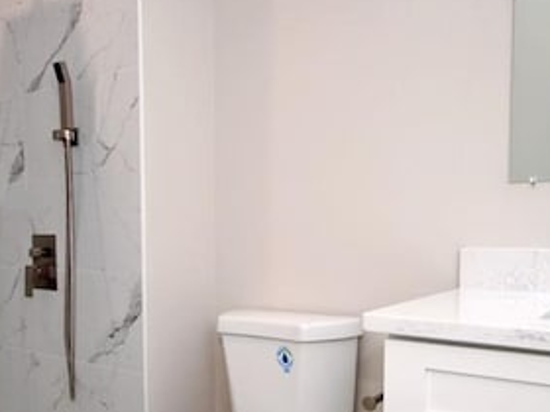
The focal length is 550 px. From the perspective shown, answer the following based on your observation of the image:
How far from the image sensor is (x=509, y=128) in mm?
1373

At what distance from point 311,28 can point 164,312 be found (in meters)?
0.96

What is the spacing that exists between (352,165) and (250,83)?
45 centimetres

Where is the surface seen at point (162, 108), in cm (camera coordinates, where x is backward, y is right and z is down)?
(-169, -33, -28)

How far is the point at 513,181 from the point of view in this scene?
136 cm

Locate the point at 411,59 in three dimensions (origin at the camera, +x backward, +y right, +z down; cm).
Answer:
(-152, 37, -38)

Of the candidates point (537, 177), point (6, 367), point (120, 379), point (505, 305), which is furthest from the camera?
point (6, 367)

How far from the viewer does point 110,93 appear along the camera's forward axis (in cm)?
169

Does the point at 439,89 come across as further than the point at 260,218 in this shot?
No

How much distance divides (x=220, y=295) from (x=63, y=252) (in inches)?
20.5

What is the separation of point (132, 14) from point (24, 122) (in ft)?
1.88

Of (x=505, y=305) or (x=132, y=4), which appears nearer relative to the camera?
(x=505, y=305)

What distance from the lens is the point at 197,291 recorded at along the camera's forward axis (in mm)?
1775

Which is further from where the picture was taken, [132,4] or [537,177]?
[132,4]

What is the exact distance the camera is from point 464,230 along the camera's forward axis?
4.62 ft

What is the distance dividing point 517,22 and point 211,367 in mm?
1343

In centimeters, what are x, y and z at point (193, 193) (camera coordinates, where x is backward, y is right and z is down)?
(-179, -26, -3)

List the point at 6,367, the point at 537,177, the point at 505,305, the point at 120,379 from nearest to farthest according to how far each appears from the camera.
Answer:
the point at 505,305 → the point at 537,177 → the point at 120,379 → the point at 6,367

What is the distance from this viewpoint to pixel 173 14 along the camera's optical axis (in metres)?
1.76

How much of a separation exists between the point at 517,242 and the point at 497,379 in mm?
568

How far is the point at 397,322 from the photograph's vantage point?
3.06 feet

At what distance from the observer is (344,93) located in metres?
1.63

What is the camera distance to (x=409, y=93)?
1519mm
